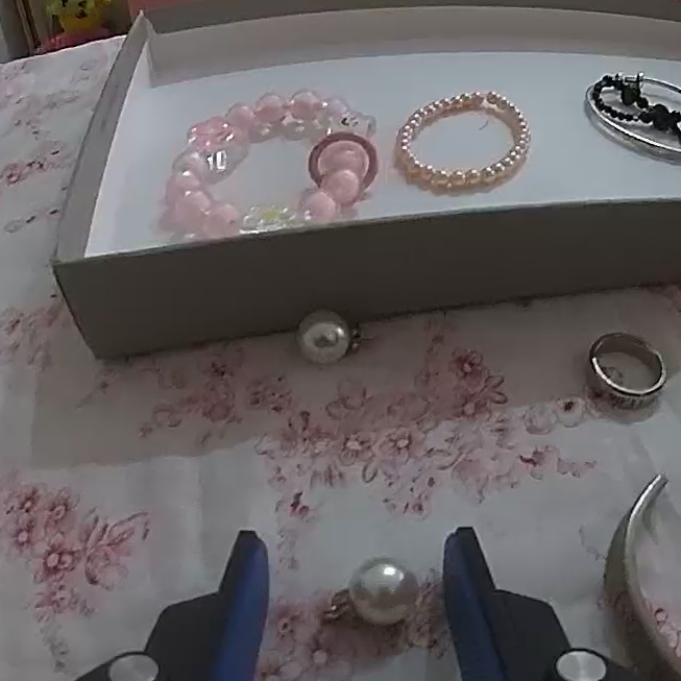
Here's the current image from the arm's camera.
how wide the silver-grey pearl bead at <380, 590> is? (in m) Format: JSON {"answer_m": 0.014}
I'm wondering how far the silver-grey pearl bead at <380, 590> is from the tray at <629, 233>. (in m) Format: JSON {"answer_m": 0.112}
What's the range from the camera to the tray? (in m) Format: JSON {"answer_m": 0.156}
